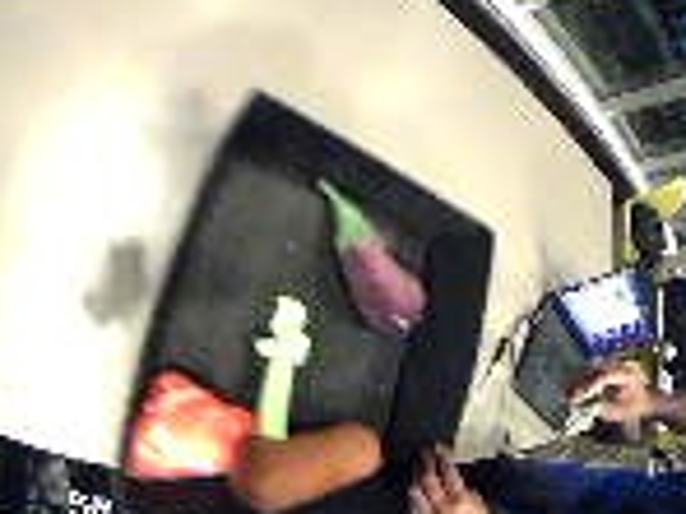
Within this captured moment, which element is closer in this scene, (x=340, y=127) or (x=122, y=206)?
(x=122, y=206)

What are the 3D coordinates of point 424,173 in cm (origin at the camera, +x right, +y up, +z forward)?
(14.1, 14.5, 58.6)

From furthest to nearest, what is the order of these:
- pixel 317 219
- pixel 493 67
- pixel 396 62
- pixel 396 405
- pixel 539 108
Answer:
1. pixel 539 108
2. pixel 493 67
3. pixel 396 62
4. pixel 396 405
5. pixel 317 219

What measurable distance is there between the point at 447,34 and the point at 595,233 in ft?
2.761

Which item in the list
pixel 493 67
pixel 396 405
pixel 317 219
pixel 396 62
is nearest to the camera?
pixel 317 219

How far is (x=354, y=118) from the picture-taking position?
0.509m

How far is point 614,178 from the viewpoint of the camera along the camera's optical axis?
295.2 cm

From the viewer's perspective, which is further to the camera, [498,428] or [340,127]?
[498,428]

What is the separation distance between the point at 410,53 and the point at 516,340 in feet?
2.120

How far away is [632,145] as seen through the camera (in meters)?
2.510

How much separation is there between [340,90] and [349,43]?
92mm

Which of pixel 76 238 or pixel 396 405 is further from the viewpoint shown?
pixel 396 405

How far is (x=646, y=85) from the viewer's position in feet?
6.008

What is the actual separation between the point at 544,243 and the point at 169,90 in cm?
85.9

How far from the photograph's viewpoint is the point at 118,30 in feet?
1.086

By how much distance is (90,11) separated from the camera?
0.307 meters

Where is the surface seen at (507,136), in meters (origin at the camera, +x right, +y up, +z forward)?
(0.386, 0.280, 0.732)

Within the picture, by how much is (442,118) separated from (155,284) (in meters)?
0.556

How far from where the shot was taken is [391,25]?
1.815ft

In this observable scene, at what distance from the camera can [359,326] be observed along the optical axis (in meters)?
0.485

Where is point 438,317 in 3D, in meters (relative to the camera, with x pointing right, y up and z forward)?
(0.136, -0.088, 0.489)

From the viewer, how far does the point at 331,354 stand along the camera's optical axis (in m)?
0.463

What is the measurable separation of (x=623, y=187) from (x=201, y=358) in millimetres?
4169
